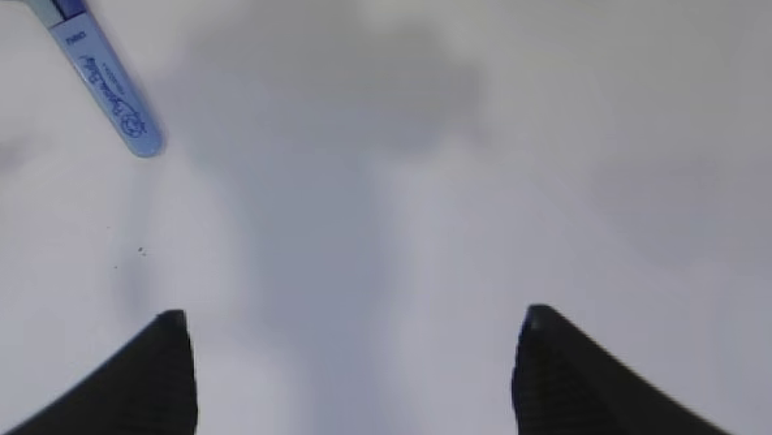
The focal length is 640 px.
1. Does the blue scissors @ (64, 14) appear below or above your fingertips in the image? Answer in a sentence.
In the image, the blue scissors @ (64, 14) is above the fingertips.
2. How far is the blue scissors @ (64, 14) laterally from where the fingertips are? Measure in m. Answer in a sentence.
The lateral move that lines the hand up with the blue scissors @ (64, 14) is 0.124 metres to the left.
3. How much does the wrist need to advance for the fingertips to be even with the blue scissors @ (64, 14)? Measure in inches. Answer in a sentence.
The gripper's remaining advance to be level with the blue scissors @ (64, 14) is 7.7 inches.
